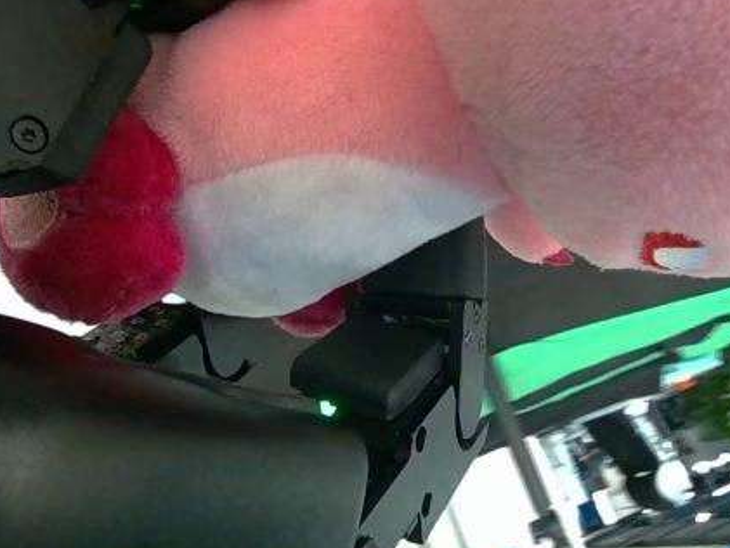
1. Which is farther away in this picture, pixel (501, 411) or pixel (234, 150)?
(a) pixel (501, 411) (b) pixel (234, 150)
(a)
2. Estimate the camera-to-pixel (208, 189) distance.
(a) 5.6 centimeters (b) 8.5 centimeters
(b)
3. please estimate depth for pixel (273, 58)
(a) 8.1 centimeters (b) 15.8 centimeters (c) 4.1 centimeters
(a)
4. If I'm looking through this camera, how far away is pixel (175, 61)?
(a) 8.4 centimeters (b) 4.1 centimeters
(a)
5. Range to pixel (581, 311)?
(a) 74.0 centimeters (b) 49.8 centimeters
(a)
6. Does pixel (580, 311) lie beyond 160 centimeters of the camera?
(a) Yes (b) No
(b)
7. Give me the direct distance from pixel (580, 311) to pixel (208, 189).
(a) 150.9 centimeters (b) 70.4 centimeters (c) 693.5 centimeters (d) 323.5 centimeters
(b)
